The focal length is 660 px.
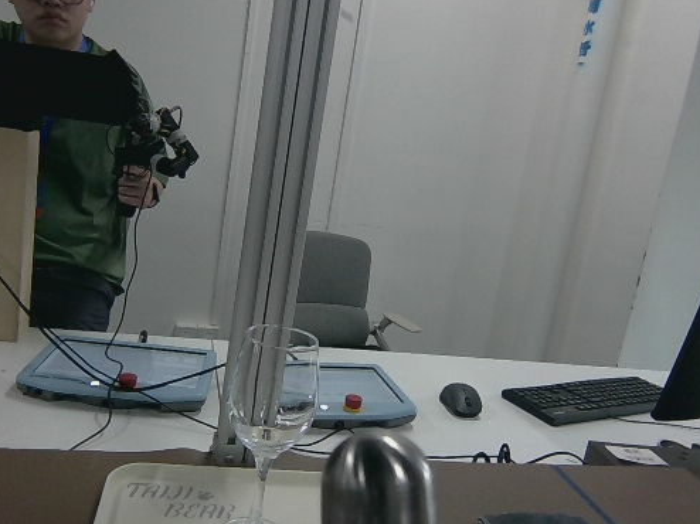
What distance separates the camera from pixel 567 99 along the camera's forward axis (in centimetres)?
269.3

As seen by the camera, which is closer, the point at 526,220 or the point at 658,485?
the point at 658,485

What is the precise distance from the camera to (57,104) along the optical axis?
1171 millimetres

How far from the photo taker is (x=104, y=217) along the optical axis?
1.60 m

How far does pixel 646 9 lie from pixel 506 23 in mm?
534

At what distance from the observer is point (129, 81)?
1195 millimetres

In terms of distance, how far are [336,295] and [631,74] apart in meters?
1.36

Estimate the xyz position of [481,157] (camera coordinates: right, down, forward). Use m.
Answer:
(0.557, -0.444, 2.832)

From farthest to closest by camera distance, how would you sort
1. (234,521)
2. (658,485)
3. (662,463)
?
(662,463) > (658,485) > (234,521)

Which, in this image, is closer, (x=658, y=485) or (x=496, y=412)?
(x=658, y=485)

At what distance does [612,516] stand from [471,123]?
2.22m

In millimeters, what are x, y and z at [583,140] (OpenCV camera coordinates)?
(911, -474, 2612)

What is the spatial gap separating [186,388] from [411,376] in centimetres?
51.0

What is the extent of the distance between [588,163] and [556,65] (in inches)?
18.55

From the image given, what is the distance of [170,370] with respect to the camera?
3.780 ft

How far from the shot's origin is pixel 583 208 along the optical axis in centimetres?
262.4

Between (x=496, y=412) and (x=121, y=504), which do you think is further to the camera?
(x=496, y=412)

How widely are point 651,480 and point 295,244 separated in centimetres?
56.4

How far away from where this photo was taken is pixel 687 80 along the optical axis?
2.24 m

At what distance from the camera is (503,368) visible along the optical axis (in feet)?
5.13

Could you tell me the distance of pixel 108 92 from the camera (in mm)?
1187

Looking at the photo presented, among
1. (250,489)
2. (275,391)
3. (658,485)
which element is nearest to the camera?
(275,391)

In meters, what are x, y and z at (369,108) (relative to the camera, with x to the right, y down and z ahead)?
(0.076, -0.621, 2.676)
